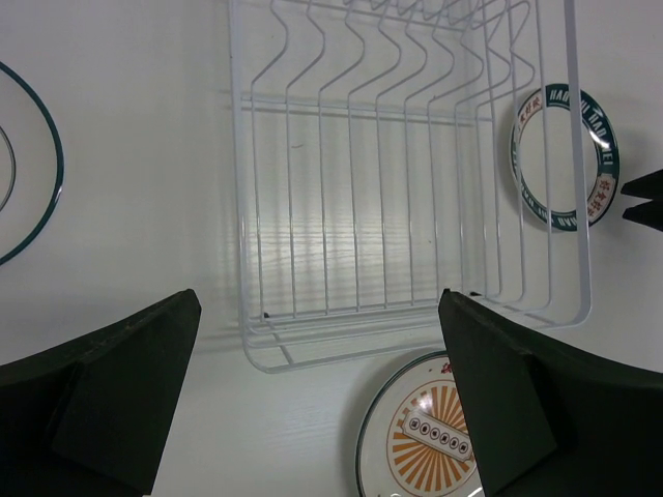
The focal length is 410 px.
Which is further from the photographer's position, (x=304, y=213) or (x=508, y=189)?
(x=508, y=189)

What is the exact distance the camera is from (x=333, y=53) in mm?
406

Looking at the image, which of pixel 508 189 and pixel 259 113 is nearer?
pixel 259 113

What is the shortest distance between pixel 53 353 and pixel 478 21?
0.532 metres

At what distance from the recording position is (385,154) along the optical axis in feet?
1.385

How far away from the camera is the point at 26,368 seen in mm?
79

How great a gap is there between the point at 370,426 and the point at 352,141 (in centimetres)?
28.6

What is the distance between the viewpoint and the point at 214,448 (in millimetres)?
354

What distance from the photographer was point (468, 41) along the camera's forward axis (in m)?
0.464

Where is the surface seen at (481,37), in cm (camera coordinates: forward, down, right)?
(47.2, -24.8, 17.1)

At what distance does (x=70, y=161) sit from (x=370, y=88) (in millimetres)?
283

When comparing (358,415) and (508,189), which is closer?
(358,415)

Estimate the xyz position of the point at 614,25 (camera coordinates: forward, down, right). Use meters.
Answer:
(0.554, -0.308, 0.385)

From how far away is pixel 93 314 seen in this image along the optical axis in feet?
1.064

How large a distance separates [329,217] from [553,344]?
0.316m

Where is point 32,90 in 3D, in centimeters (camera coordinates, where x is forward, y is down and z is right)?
(31.3, -12.3, -23.6)

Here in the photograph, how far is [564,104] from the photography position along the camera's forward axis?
51.1 centimetres

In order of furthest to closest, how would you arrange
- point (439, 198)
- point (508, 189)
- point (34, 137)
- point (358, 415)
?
point (508, 189) > point (439, 198) > point (358, 415) > point (34, 137)

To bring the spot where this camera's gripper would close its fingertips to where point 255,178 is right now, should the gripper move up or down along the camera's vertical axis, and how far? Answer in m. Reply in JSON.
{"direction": "up", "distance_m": 0.083}

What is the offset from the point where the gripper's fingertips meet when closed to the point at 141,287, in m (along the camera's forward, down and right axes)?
(0.188, 0.013, -0.155)

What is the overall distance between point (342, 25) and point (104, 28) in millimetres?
218

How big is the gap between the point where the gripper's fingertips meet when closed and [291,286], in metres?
0.236

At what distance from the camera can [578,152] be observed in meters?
0.379

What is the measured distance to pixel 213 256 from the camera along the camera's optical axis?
14.12 inches

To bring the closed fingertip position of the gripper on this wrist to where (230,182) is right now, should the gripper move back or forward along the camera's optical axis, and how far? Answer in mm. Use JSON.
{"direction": "forward", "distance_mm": 217}

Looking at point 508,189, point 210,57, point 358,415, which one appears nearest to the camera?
point 210,57

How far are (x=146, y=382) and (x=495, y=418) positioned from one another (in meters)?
0.090
